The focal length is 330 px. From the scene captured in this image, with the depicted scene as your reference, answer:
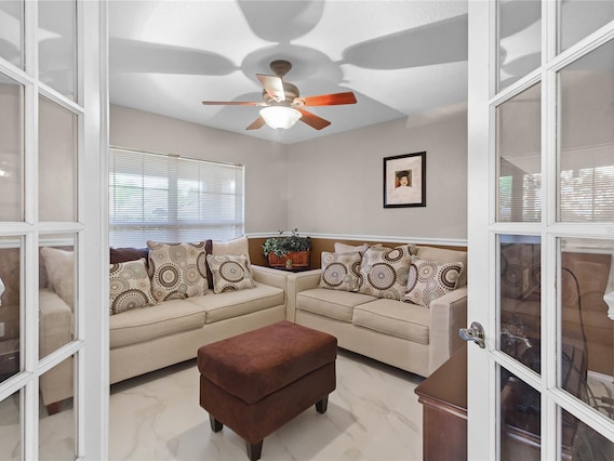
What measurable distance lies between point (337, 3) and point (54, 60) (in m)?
1.52

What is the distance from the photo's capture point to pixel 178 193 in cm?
377

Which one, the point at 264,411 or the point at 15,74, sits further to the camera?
the point at 264,411

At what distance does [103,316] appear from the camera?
92 centimetres

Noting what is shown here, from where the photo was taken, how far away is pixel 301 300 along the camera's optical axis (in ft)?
11.0

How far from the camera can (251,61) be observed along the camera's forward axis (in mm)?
2337

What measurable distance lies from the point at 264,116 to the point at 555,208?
217 cm

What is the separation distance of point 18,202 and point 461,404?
1.32 metres

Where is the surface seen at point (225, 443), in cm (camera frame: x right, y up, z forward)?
(-46, -119, 182)

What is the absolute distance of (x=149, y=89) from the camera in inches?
112

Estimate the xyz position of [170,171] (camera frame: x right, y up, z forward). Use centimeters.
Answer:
(-155, 67, 367)

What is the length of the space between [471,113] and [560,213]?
1.47ft

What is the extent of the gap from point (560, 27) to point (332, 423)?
2111mm

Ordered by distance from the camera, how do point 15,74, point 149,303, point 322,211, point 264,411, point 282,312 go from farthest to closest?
point 322,211 → point 282,312 → point 149,303 → point 264,411 → point 15,74

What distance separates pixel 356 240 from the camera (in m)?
4.17

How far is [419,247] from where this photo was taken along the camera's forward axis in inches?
138

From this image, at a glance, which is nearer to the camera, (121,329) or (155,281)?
(121,329)

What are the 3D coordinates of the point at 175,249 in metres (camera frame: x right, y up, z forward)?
(-1.30, -0.19, 3.20)

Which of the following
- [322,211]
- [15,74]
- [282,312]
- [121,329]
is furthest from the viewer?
[322,211]

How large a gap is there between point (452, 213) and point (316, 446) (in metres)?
2.53

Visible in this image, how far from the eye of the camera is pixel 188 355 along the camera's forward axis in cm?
272

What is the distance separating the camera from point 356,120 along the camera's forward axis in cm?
380

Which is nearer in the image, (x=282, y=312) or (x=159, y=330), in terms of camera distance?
(x=159, y=330)
